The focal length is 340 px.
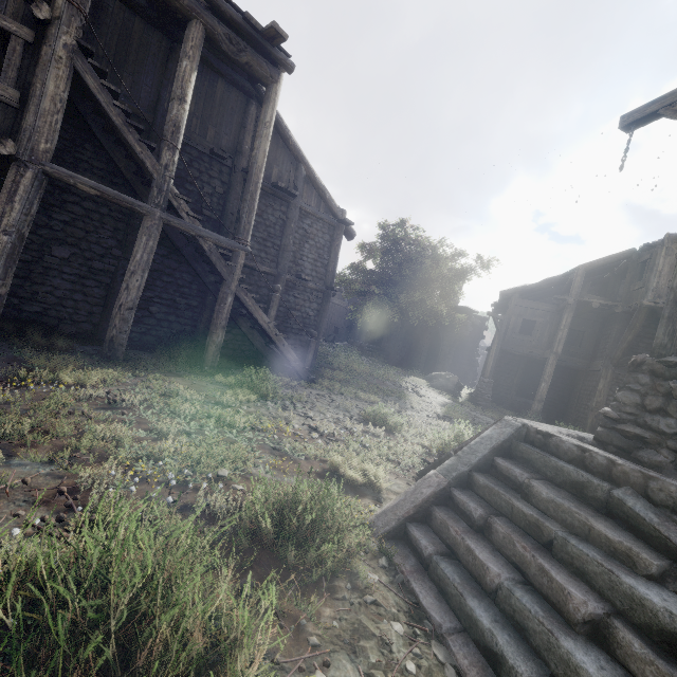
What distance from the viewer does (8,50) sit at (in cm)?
651

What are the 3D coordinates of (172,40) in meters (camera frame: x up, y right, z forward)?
(8.63, -4.80, 9.81)

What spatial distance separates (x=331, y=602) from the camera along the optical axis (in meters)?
2.72

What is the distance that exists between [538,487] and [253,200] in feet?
31.5

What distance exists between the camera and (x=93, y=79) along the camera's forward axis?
7.28 metres

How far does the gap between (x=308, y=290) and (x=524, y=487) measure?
38.5ft

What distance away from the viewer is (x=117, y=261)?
385 inches

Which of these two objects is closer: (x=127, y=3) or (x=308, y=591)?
(x=308, y=591)

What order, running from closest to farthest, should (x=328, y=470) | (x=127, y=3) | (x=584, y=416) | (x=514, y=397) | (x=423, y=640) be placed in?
(x=423, y=640), (x=328, y=470), (x=127, y=3), (x=584, y=416), (x=514, y=397)

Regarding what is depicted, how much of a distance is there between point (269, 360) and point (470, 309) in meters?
20.2

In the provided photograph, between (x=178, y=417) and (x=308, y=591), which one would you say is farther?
(x=178, y=417)

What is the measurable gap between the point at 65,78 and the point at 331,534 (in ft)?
32.3

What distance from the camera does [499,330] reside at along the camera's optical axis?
18.5m

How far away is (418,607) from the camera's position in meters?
2.91

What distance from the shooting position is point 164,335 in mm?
10992

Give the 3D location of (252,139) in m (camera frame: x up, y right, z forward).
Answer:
(6.94, -3.00, 11.79)

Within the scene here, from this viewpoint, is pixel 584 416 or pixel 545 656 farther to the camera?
pixel 584 416

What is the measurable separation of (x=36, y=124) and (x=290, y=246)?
7695 millimetres

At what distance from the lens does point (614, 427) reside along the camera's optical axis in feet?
12.5

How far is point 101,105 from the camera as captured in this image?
7457mm

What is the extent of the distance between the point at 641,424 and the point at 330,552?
11.5 feet

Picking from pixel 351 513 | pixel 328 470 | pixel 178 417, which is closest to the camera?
pixel 351 513

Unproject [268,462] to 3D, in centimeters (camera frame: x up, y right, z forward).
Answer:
(-181, -103, 493)
